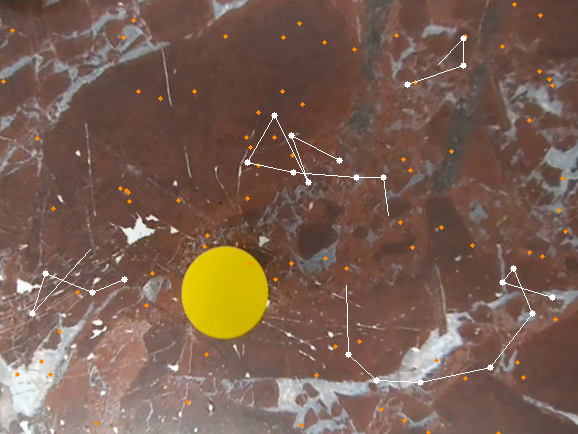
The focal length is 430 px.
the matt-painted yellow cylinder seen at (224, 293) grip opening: 0.030 m
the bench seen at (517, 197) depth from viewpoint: 0.187 m
